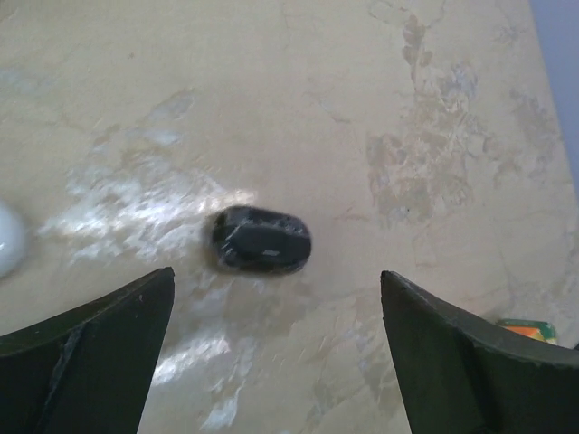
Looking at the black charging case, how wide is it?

3.9 cm.

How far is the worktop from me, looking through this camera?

37.2 cm.

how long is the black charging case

6.4 cm.

